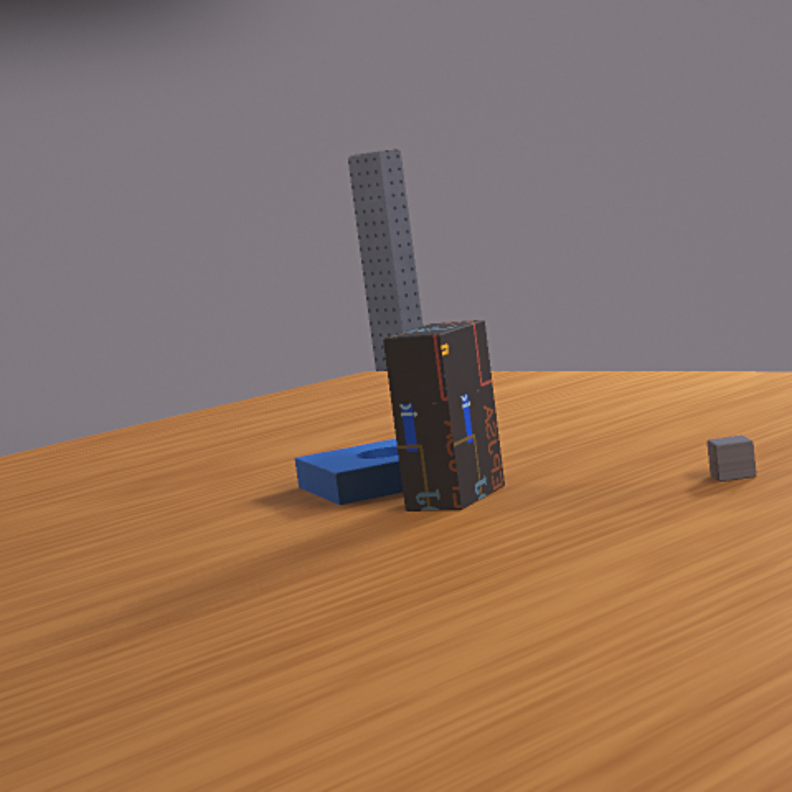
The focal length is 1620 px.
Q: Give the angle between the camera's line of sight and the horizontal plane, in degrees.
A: 8
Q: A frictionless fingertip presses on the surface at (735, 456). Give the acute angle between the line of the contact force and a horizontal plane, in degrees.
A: 0
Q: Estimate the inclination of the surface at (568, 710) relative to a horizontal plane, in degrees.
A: 0
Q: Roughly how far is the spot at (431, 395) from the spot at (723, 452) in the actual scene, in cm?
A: 16
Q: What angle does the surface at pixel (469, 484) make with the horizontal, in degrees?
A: 90
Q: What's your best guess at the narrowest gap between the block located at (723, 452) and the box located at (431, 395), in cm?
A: 12
